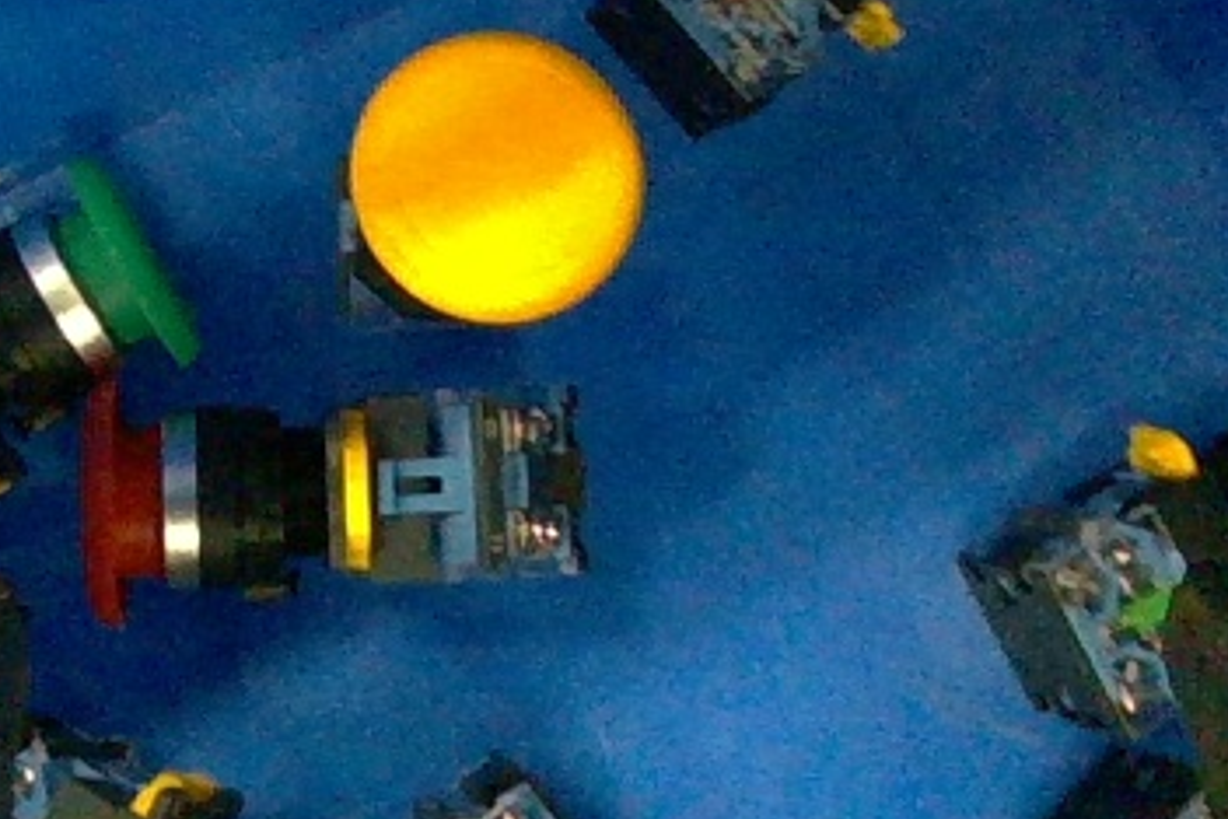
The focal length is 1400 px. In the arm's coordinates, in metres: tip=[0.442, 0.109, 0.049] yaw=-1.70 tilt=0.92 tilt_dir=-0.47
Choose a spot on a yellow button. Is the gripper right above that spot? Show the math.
Yellow button: pixel (498, 152)
Going straight down, the gripper lands at: (112, 686)
Gap right in the picture: about 0.024 m
Gap up in the picture: about 0.064 m
Picture right, in the arm's axes = (cos(yaw), sin(yaw)) = (cos(-1.70), sin(-1.70)) = (-0.129, -0.992)
Picture up, in the arm's axes = (-sin(yaw), cos(yaw)) = (0.992, -0.129)
Move = gap right * picture right + gap up * picture up = 0.024 * (-0.129, -0.992) + 0.064 * (0.992, -0.129) = (0.060, -0.032) m
Goal = tip + move = (0.442, 0.109) + (0.060, -0.032) = (0.502, 0.077) m
Length of the move = sqrt(0.060^2 + (-0.032)^2) = 0.068 m
Lined up (within 0.02 m)? 0.068 >= 0.02, so no
